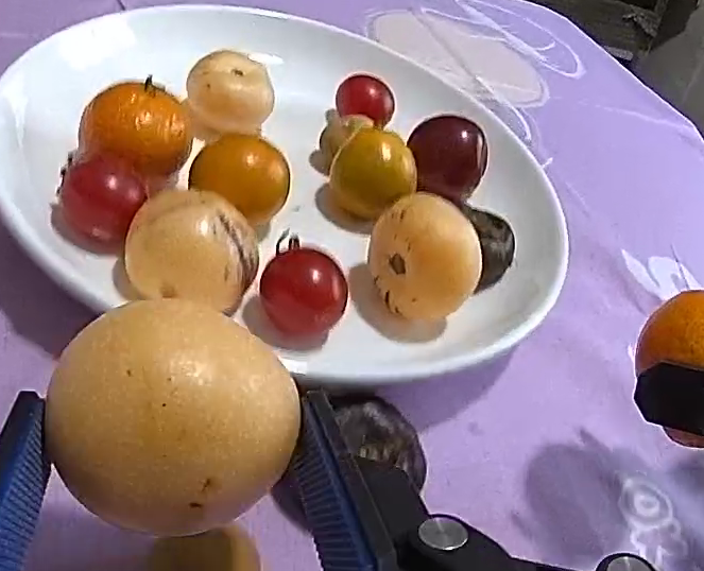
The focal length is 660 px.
Q: From this vantage point, how far off is the spot at pixel [141, 248]? Reply in plain English.
A: Looks like 20.1 centimetres.
Q: How far is the large tan-yellow round fruit at [172, 412] from where the picture was taken? Reply in plain English.
A: The large tan-yellow round fruit at [172, 412] sits about 9.8 centimetres away.
Q: Work out how far the spot at pixel [657, 385] is from the camera's viewpoint. Reply in plain English.
A: Looks like 17.6 centimetres.
Q: Camera distance of the white oval plate at [13, 168]? Reply in plain English.
A: Maybe 21.1 centimetres.
Q: Can you tell how far the spot at pixel [559, 83] is from the camera? Reply in plain English.
A: 54.6 centimetres.
Q: Depth-wise, the spot at pixel [584, 40] or the spot at pixel [507, 525]: which comes first? Reply in plain English.
A: the spot at pixel [507, 525]
Q: Report the point-to-point distance between the large tan-yellow round fruit at [172, 412] and the spot at pixel [36, 459]. Reply in plain English.
A: approx 2.7 centimetres
Q: What's the depth of the spot at pixel [352, 66] in this frame? Reply in plain English.
A: The depth is 36.6 centimetres.
